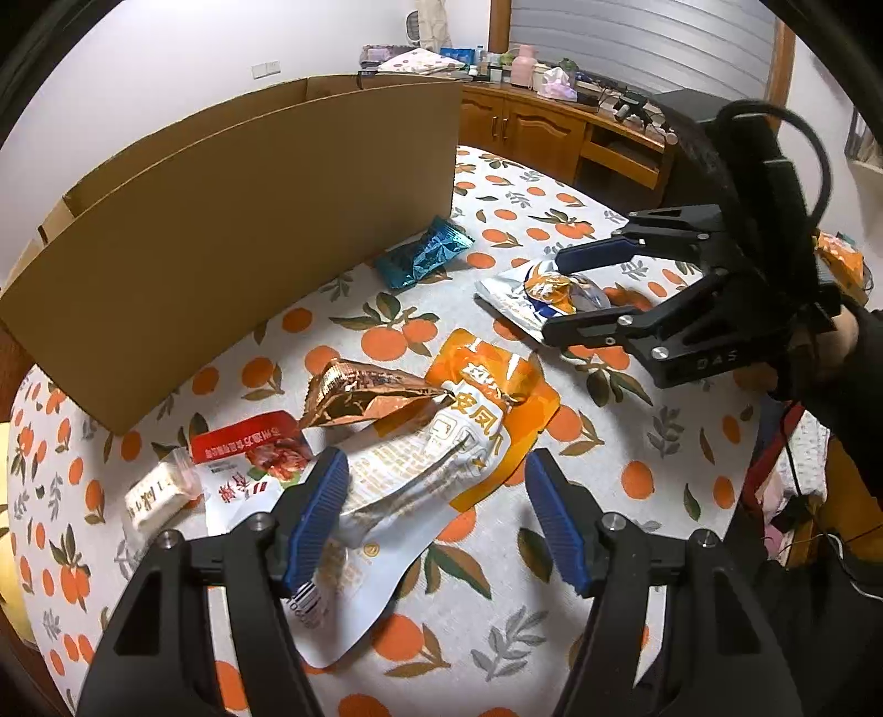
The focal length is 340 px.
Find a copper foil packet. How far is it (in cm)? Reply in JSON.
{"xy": [365, 392], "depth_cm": 12.8}
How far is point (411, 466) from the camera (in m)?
0.128
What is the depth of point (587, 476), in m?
0.146
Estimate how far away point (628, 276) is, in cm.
24.4
